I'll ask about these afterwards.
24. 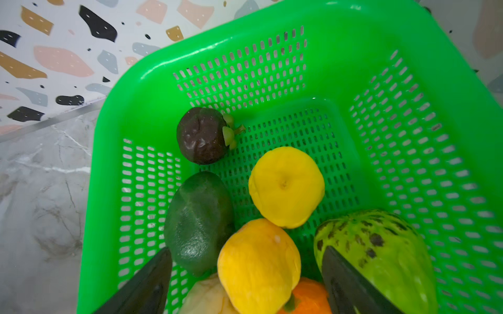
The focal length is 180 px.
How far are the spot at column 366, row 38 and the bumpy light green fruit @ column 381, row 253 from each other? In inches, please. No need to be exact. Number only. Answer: 6
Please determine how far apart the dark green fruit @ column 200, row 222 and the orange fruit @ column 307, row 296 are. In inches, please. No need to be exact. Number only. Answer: 4
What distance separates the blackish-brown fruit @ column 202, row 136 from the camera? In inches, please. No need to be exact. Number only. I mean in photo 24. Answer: 7
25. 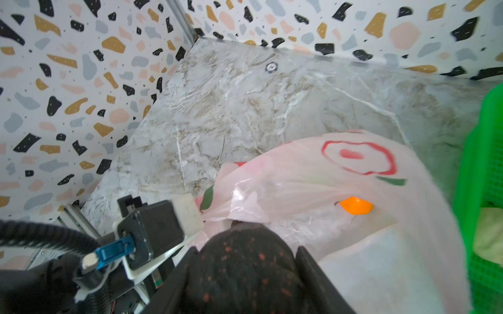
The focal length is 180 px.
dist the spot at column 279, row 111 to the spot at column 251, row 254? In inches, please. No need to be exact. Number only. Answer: 18
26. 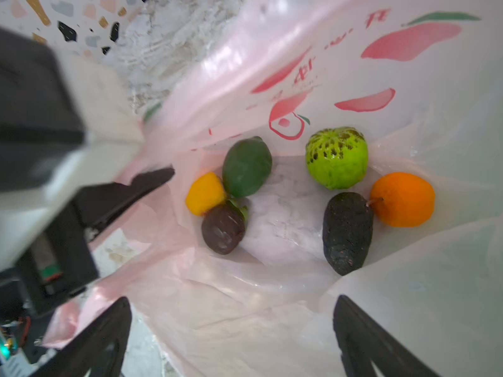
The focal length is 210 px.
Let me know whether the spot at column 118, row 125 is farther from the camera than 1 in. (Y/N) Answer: Y
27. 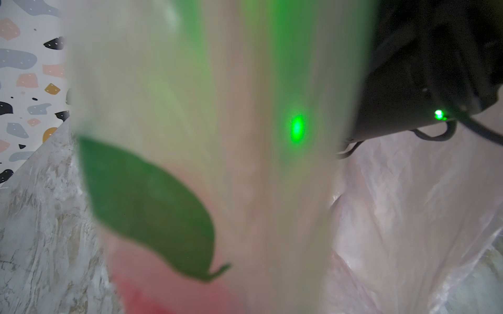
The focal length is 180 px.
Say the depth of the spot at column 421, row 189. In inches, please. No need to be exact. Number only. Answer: 7
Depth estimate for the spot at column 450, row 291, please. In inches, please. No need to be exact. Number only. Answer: 6
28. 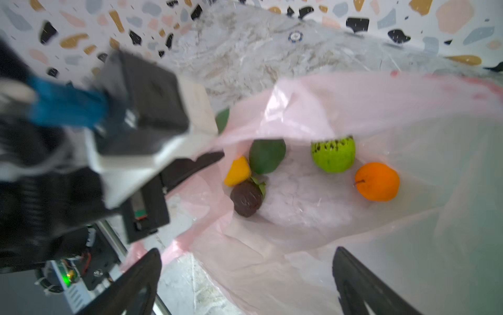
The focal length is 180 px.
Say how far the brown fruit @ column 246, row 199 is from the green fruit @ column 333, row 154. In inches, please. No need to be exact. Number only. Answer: 6
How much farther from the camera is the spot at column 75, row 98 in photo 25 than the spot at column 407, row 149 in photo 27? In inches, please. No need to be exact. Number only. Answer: 12
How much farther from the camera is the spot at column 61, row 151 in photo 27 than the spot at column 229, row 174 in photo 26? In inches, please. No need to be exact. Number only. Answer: 3
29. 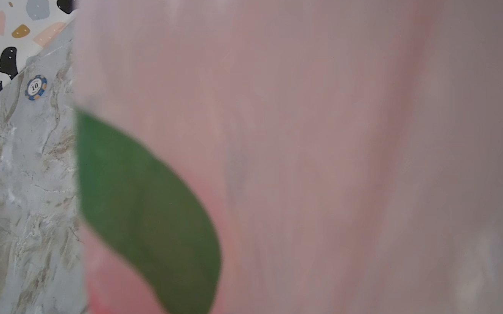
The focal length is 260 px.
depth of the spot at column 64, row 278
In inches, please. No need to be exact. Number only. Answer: 10
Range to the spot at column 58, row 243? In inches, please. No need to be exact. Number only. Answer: 11
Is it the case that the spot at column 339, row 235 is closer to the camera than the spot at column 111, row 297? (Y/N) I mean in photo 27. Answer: Y
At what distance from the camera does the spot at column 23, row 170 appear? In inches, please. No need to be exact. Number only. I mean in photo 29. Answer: 13
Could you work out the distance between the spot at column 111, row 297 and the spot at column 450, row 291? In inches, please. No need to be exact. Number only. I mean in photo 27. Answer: 16
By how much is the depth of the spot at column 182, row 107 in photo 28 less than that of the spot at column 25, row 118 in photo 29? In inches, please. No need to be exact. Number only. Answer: 11
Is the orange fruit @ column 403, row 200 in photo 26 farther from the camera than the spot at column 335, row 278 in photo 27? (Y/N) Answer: Y
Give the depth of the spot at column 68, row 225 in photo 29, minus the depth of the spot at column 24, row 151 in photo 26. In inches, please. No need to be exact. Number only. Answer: 9
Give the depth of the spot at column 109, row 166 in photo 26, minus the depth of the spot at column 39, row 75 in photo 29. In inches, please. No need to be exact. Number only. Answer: -12
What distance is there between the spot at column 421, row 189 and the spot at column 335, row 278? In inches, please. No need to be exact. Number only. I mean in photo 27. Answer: 5
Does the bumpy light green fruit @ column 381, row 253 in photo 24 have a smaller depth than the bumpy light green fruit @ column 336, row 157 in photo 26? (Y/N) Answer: Y
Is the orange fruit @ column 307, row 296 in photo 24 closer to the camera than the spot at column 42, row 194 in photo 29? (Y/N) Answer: Y
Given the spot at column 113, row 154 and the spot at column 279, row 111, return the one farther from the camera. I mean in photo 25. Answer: spot at column 113, row 154
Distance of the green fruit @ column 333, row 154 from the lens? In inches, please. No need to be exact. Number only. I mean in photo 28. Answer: 11
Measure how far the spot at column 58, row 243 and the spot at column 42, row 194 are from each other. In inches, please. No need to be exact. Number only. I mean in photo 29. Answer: 3
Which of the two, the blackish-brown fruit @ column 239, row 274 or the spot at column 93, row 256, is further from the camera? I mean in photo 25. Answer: spot at column 93, row 256
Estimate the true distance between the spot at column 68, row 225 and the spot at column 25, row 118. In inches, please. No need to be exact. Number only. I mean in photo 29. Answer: 8
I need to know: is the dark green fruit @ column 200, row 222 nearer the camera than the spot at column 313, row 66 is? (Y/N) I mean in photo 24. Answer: Y
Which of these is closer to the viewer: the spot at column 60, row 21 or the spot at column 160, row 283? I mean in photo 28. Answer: spot at column 160, row 283
